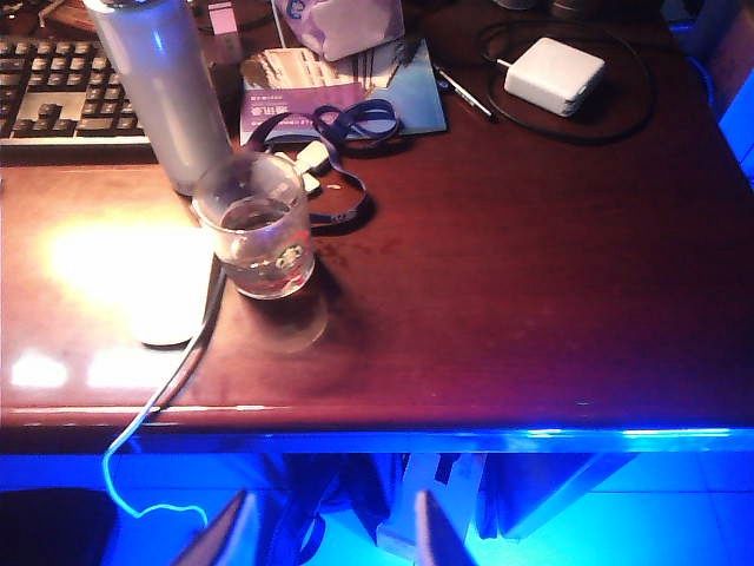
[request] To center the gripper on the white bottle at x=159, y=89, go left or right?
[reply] Left
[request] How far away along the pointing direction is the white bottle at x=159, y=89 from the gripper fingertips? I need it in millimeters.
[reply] Roughly 360 millimeters
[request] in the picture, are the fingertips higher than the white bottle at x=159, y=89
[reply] No
